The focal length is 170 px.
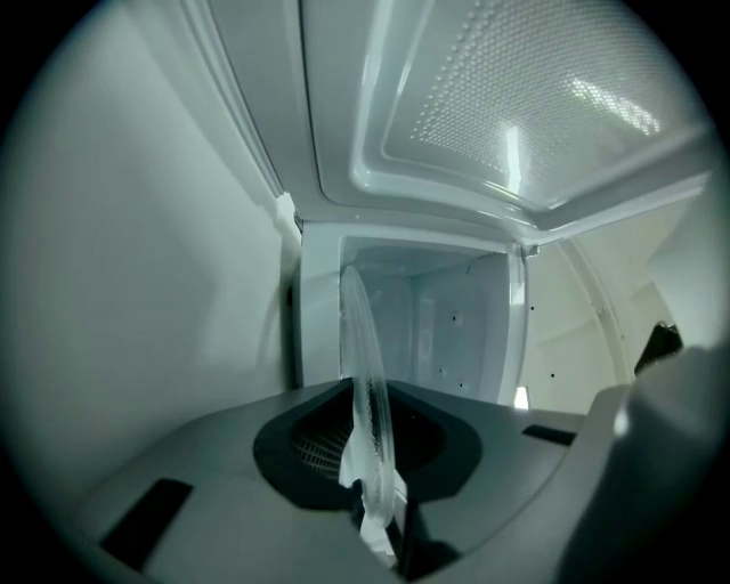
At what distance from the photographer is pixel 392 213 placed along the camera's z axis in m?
0.10

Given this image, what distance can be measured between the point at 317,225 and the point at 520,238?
179 mm

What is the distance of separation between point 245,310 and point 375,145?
102 millimetres

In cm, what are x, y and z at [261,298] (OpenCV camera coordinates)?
(-6.5, 0.4, 9.9)

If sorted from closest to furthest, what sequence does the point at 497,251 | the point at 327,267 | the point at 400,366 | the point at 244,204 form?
the point at 244,204 → the point at 327,267 → the point at 497,251 → the point at 400,366

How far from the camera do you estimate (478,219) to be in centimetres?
10.1

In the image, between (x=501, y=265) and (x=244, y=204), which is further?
(x=501, y=265)

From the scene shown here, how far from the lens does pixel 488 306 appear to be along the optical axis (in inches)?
6.92

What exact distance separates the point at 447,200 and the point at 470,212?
2.1cm

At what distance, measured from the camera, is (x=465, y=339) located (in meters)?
0.23

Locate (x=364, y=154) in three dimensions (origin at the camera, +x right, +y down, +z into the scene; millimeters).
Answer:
(0, -62, 65)

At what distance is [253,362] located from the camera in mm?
84

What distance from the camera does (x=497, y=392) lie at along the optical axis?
5.76 inches

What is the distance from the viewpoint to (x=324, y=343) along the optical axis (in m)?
0.12

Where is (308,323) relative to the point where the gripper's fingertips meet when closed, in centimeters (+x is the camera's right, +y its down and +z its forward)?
(-4.8, -3.1, 0.8)

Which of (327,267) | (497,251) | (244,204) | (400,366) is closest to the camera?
(244,204)

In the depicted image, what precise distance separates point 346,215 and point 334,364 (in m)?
0.10

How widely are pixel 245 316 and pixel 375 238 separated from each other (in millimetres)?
103

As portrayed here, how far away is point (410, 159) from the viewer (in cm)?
6.9

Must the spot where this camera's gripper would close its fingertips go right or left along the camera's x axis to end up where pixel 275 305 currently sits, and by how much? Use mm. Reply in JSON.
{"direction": "left", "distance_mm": 74}

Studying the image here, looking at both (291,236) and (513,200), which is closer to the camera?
(513,200)

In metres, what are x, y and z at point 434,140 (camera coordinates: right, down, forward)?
(0.030, -0.066, 0.057)

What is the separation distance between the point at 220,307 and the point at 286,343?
0.09m

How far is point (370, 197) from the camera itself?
8.6cm

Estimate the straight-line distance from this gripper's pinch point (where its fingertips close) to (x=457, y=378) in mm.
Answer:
216

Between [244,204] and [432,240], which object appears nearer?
[244,204]

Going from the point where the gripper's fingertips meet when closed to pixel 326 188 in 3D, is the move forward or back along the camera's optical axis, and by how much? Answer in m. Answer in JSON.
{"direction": "back", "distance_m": 0.033}
